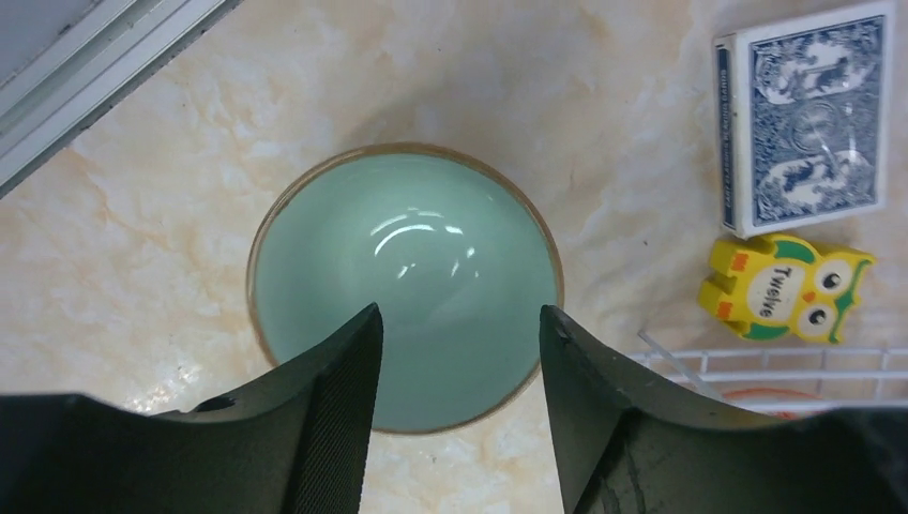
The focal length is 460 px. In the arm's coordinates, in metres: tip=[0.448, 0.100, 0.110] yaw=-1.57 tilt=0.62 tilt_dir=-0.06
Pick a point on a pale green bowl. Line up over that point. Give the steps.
Pale green bowl: pixel (452, 291)
Spot straight below the gripper: (456, 269)
Offset right in the image ≈ -0.002 m
Offset up in the image ≈ -0.009 m
Image right, in the arm's axes = (cos(yaw), sin(yaw)) = (cos(-1.57), sin(-1.57)) = (0.001, -1.000)
Image up, in the arm's axes = (-sin(yaw), cos(yaw)) = (1.000, 0.001)
Move = offset right × image right + offset up × image up = -0.002 × (0.001, -1.000) + (-0.009) × (1.000, 0.001) = (-0.009, 0.002) m
Target = tip + move = (0.448, 0.100) + (-0.009, 0.002) = (0.439, 0.102) m
Distance to move = √((-0.009)² + 0.002²) = 0.009 m
Lined up before the move (within 0.02 m)? 0.009 < 0.02, so yes
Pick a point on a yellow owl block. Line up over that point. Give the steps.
Yellow owl block: pixel (780, 289)
Spot straight below the gripper: (456, 269)
Offset right in the image ≈ 0.157 m
Offset up in the image ≈ -0.014 m
Image right, in the arm's axes = (cos(yaw), sin(yaw)) = (cos(-1.57), sin(-1.57)) = (0.001, -1.000)
Image up, in the arm's axes = (-sin(yaw), cos(yaw)) = (1.000, 0.001)
Move = offset right × image right + offset up × image up = 0.157 × (0.001, -1.000) + (-0.014) × (1.000, 0.001) = (-0.014, -0.157) m
Target = tip + move = (0.448, 0.100) + (-0.014, -0.157) = (0.434, -0.057) m
Distance to move = √((-0.014)² + (-0.157)²) = 0.158 m
Lined up before the move (within 0.02 m)? 0.158 ≥ 0.02, so no
